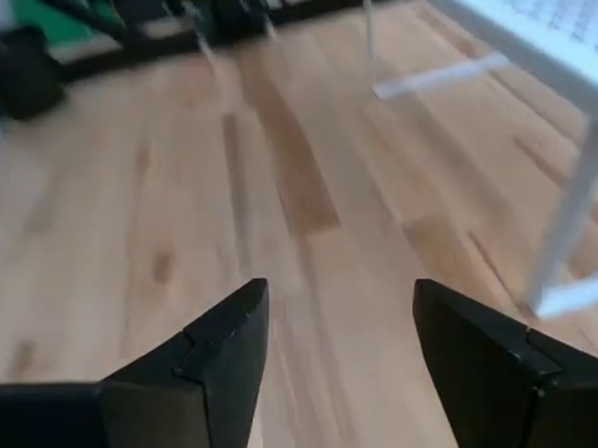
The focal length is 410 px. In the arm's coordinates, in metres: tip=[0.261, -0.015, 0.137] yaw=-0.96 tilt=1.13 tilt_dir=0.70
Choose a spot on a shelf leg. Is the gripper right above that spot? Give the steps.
Shelf leg: at (563, 213)
Where the gripper would land: below the image
Offset right in the image ≈ 0.104 m
Offset up in the image ≈ 0.080 m
Image right, in the arm's axes = (cos(yaw), sin(yaw)) = (cos(-0.96), sin(-0.96)) = (0.574, -0.819)
Image up, in the arm's axes = (-sin(yaw), cos(yaw)) = (0.819, 0.574)
Move = offset right * image right + offset up * image up = 0.104 * (0.574, -0.819) + 0.080 * (0.819, 0.574) = (0.125, -0.039) m
New position = tip + move = (0.261, -0.015) + (0.125, -0.039) = (0.386, -0.054) m
Length of the move = sqrt(0.125^2 + (-0.039)^2) = 0.131 m
Lined up (within 0.02 m)? 0.131 >= 0.02, so no
